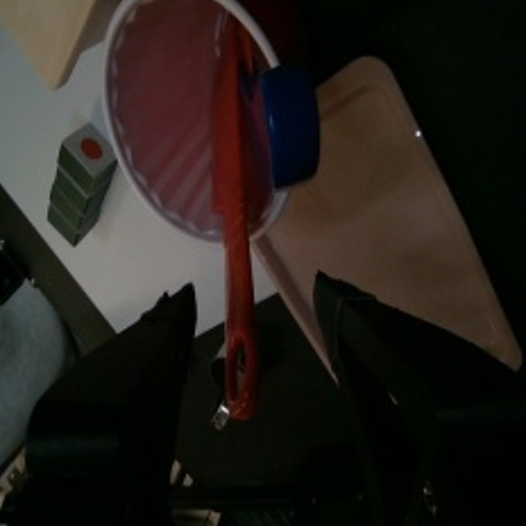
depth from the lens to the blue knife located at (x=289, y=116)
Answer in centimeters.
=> 9.5 cm.
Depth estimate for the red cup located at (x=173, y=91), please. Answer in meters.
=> 0.218 m.
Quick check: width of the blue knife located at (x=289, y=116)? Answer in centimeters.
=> 1.5 cm.
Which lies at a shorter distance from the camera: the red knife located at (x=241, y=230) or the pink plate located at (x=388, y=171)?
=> The red knife.
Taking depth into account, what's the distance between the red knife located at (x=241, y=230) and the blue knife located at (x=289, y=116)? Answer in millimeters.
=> 66 mm.
